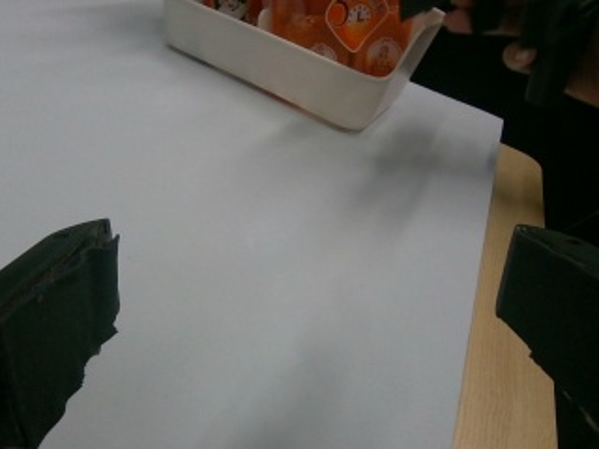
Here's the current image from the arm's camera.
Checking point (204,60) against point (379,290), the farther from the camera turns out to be point (204,60).
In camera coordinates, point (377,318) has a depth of 19.9 cm.
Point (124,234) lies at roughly 18.8 cm from the camera.
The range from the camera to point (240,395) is 14.8 cm.
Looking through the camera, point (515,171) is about 44.3 cm away.
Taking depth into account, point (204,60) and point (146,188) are 19.3 cm apart.
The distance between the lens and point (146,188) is 21.9 cm.
